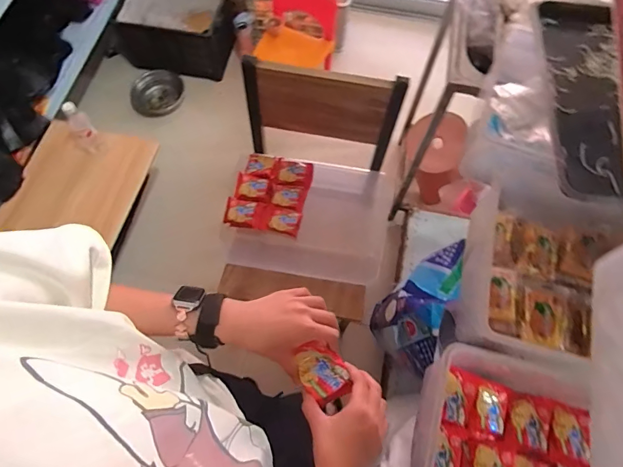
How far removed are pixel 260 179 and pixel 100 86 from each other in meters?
1.14

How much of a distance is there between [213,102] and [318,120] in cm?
104.7

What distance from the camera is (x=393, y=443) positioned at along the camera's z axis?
0.72 metres

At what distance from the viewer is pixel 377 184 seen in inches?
60.46

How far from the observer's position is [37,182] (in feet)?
4.41

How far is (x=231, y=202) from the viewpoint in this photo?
978 mm

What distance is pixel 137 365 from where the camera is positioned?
0.41 m

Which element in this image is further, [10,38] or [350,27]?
[350,27]

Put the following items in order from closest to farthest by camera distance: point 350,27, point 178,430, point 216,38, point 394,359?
point 178,430, point 394,359, point 216,38, point 350,27

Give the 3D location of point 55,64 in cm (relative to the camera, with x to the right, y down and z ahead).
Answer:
(-91.0, -60.0, 143.8)

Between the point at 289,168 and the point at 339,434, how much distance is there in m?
0.71

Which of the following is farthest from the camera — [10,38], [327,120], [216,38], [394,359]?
[216,38]

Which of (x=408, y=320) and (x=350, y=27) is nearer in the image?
(x=408, y=320)

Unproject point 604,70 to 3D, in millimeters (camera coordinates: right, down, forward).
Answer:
(527, -293, 729)

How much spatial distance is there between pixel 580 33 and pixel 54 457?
0.99 metres

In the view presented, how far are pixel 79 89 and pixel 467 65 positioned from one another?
137.4 centimetres

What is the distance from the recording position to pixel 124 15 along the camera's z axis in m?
1.68

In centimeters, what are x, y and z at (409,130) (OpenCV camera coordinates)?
(37.6, -39.8, 156.0)

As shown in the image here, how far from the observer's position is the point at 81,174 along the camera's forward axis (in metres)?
1.36

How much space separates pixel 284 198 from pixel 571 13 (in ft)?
2.27

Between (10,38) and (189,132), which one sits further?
(189,132)

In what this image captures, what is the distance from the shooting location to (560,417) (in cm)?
64.2

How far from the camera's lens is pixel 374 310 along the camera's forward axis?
51.51 inches
